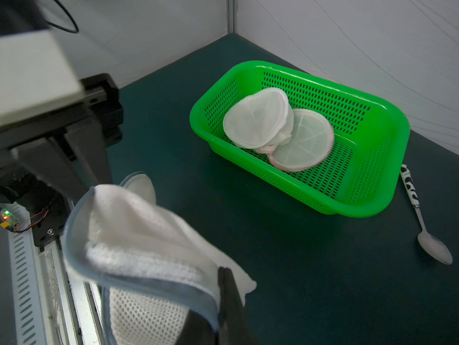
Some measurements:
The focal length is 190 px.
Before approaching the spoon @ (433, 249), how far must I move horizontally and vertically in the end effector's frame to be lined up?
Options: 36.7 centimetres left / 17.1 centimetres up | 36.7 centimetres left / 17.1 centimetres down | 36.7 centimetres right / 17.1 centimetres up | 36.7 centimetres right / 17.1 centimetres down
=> 36.7 centimetres right / 17.1 centimetres down
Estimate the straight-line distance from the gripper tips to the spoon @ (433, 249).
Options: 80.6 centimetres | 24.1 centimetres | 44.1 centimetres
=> 44.1 centimetres
